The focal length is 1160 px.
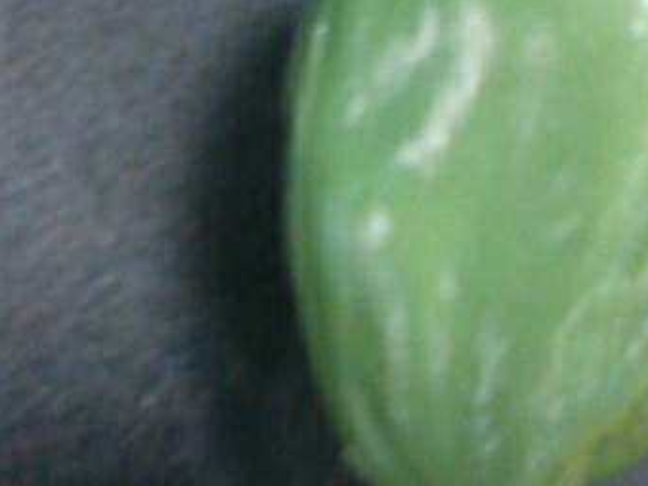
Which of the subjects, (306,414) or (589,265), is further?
(306,414)

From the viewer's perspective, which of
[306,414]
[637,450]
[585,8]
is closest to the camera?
[585,8]

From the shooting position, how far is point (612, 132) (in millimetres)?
78

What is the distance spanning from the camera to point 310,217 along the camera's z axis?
0.088 m

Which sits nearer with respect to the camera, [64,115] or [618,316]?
[618,316]

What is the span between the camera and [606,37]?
77 millimetres

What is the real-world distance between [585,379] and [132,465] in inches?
2.19

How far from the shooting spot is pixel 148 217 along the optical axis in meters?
0.123

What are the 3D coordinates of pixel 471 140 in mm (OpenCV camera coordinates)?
(10, -7, 81)

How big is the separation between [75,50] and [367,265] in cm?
5.2

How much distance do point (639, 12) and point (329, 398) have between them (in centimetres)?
4.0

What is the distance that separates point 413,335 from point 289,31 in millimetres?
47

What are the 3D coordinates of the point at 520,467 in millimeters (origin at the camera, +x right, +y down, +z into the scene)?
(15, 17, 90)

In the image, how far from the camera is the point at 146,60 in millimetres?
122

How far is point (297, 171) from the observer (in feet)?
0.291

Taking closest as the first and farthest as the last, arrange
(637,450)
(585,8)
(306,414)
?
(585,8)
(637,450)
(306,414)

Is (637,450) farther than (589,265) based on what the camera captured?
Yes

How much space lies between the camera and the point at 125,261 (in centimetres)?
12.3

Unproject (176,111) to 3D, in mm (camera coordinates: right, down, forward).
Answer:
(-16, -14, 122)

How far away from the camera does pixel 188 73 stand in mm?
122

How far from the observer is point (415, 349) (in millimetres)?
87
